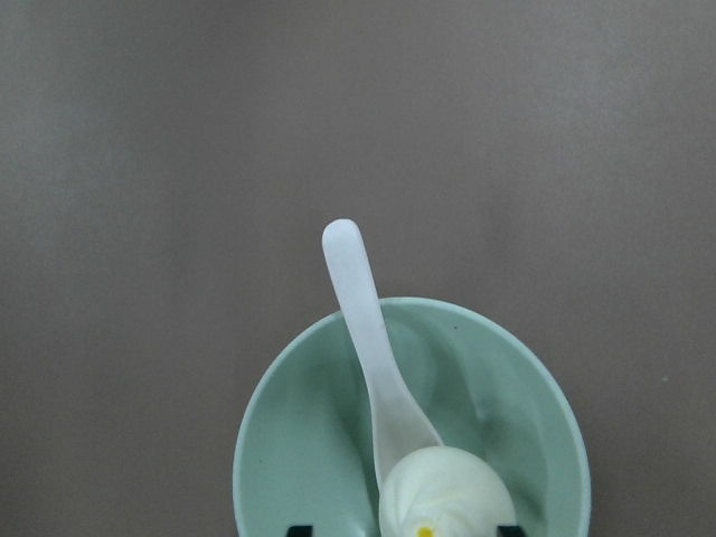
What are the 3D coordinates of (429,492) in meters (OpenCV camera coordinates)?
(0.028, 0.089, 0.202)

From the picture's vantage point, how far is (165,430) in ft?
0.880

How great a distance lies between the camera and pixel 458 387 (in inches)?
9.59

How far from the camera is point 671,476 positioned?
221 mm

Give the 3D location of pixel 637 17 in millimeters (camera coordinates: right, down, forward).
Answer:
(158, -142, 292)

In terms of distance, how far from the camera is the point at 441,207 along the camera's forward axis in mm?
279

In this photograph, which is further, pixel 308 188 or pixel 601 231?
pixel 308 188

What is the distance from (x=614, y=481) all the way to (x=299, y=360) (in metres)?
0.148

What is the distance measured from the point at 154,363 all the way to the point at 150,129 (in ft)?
0.497

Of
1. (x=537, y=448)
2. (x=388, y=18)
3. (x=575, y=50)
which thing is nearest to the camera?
(x=537, y=448)

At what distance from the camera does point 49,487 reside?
0.886 ft

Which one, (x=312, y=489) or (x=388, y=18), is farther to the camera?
(x=388, y=18)

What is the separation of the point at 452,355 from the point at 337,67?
0.191 m

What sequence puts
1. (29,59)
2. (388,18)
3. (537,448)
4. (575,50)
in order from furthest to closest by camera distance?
1. (29,59)
2. (388,18)
3. (575,50)
4. (537,448)

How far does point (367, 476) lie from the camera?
9.71 inches

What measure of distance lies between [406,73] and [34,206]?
250 mm

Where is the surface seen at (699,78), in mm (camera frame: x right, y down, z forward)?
(182, -100, 273)

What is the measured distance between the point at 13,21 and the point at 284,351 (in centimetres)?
36.2

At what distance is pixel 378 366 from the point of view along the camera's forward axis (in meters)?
0.239

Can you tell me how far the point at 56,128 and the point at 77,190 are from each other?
0.056 m

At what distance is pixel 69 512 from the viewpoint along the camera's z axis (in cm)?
26.4

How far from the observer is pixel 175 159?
0.320 m

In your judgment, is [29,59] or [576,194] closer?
[576,194]
